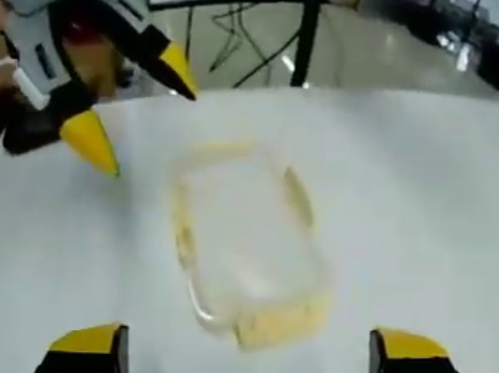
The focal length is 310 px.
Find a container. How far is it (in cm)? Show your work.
Position in the image: (245, 226)
Edges: (181, 261), (315, 224)
Size in pixels = sqrt((315 - 181)^2 + (261 - 224)^2) = 139 px
True size: about 11.6 cm
Distance from the camera = focal length * true size / size in pixels = 310 * 11.6 / 139 = 25.9 cm
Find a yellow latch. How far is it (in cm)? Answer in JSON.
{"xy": [285, 319], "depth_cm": 20.8}
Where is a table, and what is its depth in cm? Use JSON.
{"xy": [68, 263], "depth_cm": 22.1}
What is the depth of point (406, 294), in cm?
22.4
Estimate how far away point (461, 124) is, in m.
0.43
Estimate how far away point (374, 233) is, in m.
0.27
